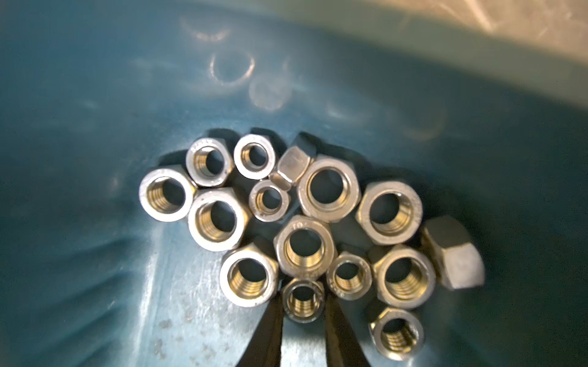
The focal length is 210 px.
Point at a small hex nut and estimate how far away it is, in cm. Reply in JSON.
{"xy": [248, 293], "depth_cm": 9.4}
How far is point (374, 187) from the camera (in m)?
0.083
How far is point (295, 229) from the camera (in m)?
0.087
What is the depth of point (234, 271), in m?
0.096
